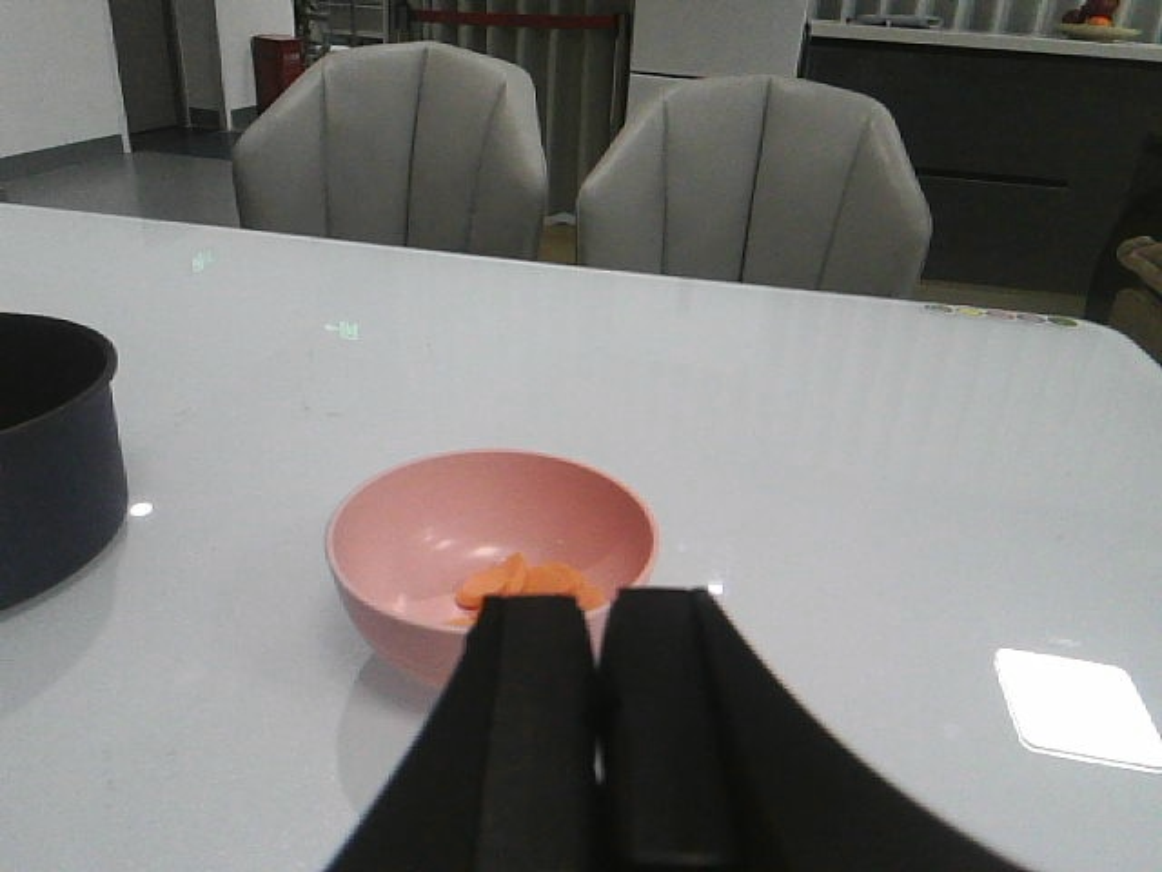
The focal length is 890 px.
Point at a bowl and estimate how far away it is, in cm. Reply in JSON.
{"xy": [438, 518], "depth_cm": 42.9}
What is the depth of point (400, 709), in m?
0.356
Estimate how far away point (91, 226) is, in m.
0.978
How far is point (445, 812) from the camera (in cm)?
7.5
